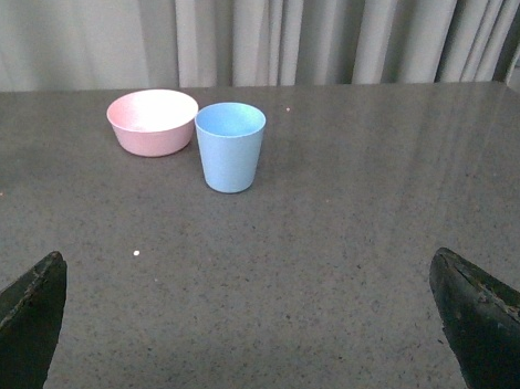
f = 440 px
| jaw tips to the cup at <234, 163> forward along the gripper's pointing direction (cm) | 33.1 |
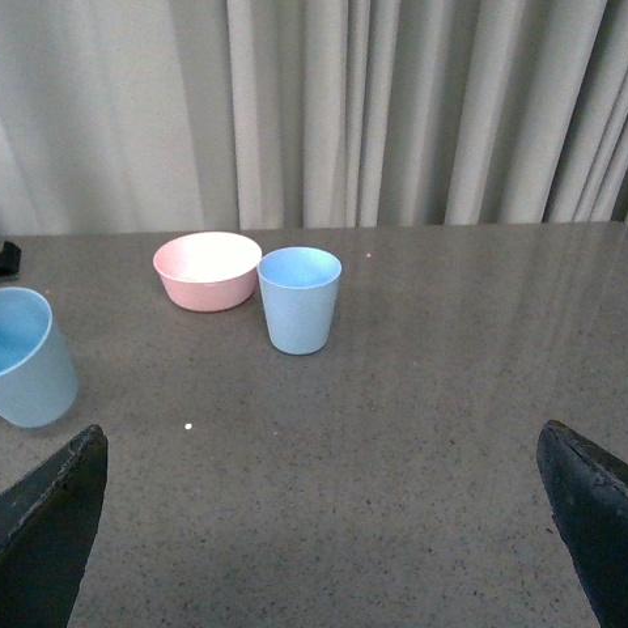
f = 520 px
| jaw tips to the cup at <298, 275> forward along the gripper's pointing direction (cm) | 38.8 |
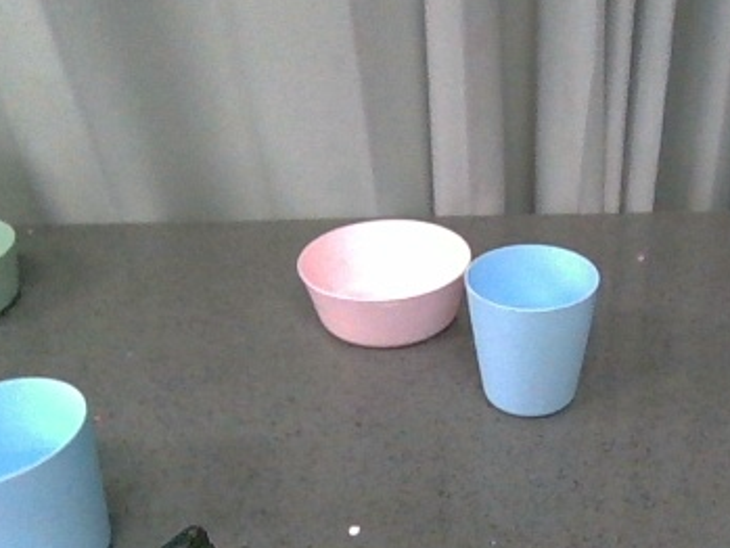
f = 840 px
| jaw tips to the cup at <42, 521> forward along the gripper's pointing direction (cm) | 20.3 |
